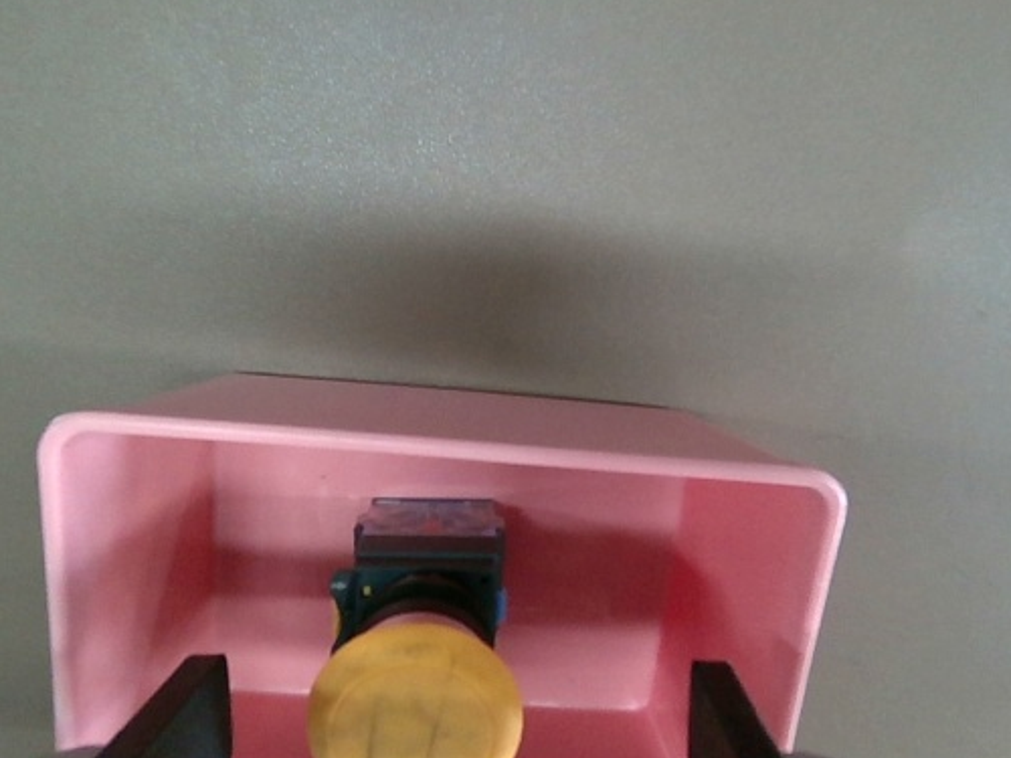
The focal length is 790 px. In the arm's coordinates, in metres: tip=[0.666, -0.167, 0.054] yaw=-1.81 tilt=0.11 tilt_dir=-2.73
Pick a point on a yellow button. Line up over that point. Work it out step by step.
Yellow button: at (413, 724)
Spot straight below the gripper: (467, 680)
Error right in the image: about -0.009 m
Error up in the image: about 0.009 m (measured in the arm's xy plane; from this camera angle, the point appears below the landing spot)
Image right, in the arm's axes = (cos(yaw), sin(yaw)) = (cos(-1.81), sin(-1.81)) = (-0.237, -0.972)
Image up, in the arm's axes = (-sin(yaw), cos(yaw)) = (0.972, -0.237)
Move = error right * image right + error up * image up = -0.009 * (-0.237, -0.972) + 0.009 * (0.972, -0.237) = (0.011, 0.007) m
New position = tip + move = (0.666, -0.167) + (0.011, 0.007) = (0.677, -0.160) m
Length of the move = sqrt(0.011^2 + 0.007^2) = 0.013 m
Already lined up (within 0.02 m)? 0.013 < 0.02, so yes
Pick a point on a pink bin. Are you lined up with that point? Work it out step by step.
Pink bin: at (433, 441)
Spot straight below the gripper: (467, 680)
Error right in the image: about -0.004 m
Error up in the image: about 0.056 m
Image right, in the arm's axes = (cos(yaw), sin(yaw)) = (cos(-1.81), sin(-1.81)) = (-0.237, -0.972)
Image up, in the arm's axes = (-sin(yaw), cos(yaw)) = (0.972, -0.237)
Move = error right * image right + error up * image up = -0.004 * (-0.237, -0.972) + 0.056 * (0.972, -0.237) = (0.055, -0.009) m
New position = tip + move = (0.666, -0.167) + (0.055, -0.009) = (0.721, -0.176) m
Length of the move = sqrt(0.055^2 + (-0.009)^2) = 0.056 m
Lined up (within 0.02 m)? 0.056 >= 0.02, so no
